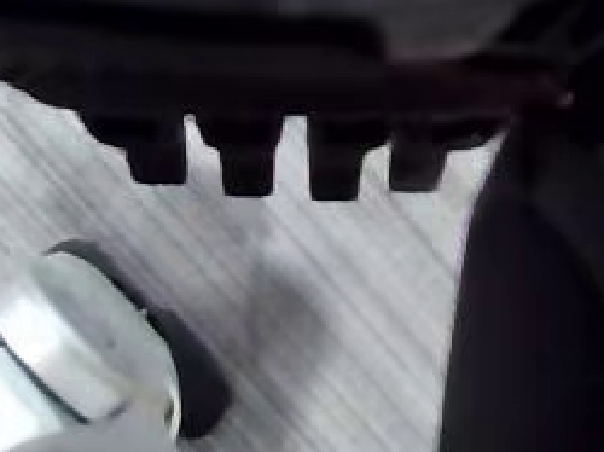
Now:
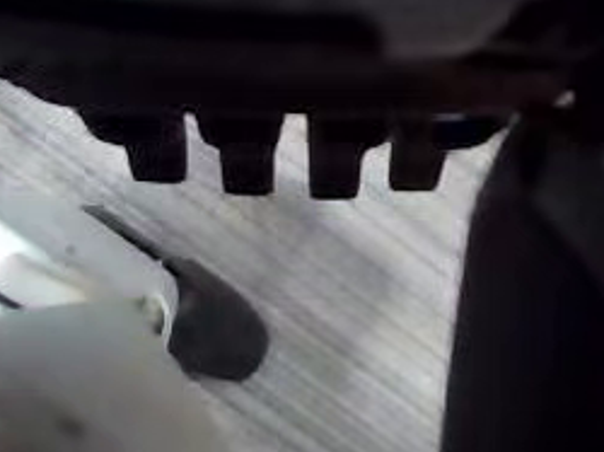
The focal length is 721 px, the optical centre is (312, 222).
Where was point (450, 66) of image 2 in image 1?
on the gripper
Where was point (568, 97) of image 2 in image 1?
on the gripper
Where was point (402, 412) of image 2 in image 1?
out of view
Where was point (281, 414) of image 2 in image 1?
out of view
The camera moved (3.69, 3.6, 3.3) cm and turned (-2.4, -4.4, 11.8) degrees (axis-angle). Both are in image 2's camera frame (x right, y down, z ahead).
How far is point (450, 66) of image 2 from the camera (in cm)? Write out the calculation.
Match in image 1: it moves with the camera, so can't triangulate
Depth: about 6.3 cm
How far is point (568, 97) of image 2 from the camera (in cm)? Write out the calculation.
Match in image 1: it moves with the camera, so can't triangulate
Depth: about 6.4 cm
